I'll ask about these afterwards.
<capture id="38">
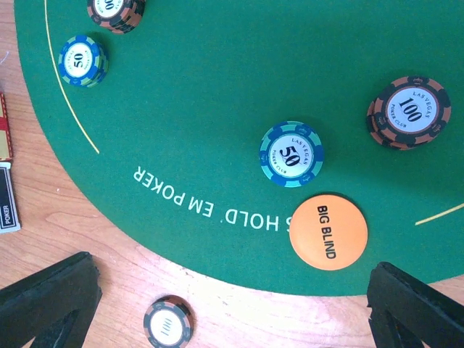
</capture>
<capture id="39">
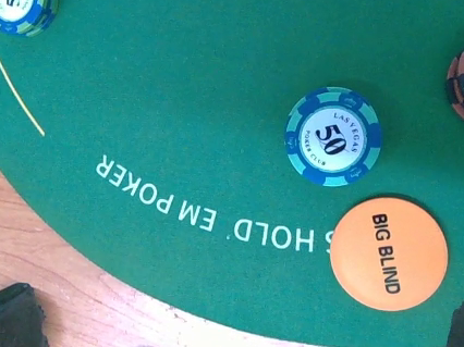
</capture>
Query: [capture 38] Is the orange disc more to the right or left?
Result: right
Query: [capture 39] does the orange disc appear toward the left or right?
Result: right
